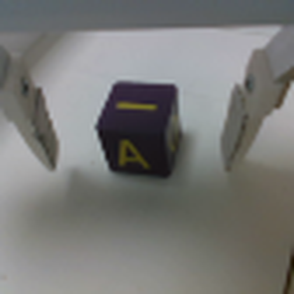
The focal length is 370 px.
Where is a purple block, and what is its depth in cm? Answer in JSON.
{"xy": [138, 134], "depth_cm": 17.0}
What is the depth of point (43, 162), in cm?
20.2
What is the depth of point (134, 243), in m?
0.171
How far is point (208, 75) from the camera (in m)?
0.241
